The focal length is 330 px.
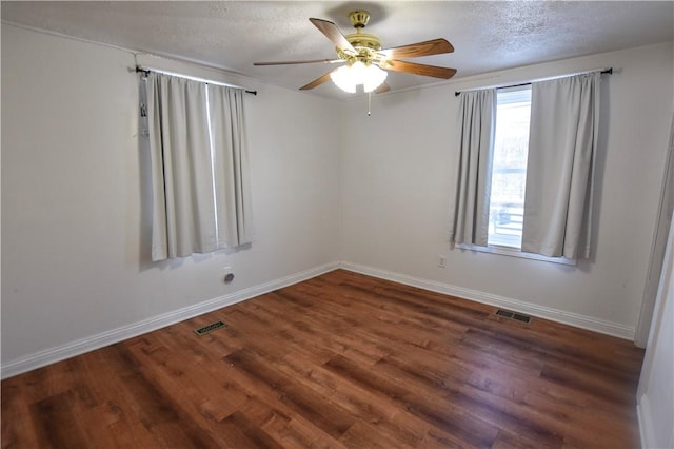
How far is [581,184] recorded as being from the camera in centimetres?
283

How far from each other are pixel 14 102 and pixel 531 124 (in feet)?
13.3

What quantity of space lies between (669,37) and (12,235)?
486cm

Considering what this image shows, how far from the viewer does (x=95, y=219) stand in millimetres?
2588

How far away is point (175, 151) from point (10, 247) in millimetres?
1307

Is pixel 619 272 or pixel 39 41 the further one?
pixel 619 272

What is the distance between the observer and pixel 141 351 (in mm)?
2631

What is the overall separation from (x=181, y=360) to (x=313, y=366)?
3.30 feet

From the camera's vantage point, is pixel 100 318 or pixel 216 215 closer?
pixel 100 318

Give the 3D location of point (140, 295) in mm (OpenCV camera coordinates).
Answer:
(-1728, 626, 2898)

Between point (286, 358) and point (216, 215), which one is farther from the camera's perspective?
point (216, 215)

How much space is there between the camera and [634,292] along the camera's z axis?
2768 millimetres

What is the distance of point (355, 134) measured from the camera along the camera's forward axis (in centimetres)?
446

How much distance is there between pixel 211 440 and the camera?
69.7 inches

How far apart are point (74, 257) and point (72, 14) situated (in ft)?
5.48

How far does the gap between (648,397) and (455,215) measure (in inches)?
83.5

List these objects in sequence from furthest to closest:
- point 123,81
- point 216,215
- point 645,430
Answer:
point 216,215, point 123,81, point 645,430

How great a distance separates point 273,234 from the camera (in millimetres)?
3928

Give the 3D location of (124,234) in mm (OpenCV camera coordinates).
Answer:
(-1767, 83, 2742)

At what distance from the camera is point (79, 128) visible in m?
2.46

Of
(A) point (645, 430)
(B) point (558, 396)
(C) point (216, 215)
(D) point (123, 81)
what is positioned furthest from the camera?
(C) point (216, 215)

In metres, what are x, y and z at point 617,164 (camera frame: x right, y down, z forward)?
(2.35, -0.50, 2.76)

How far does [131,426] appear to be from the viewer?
1.86 meters
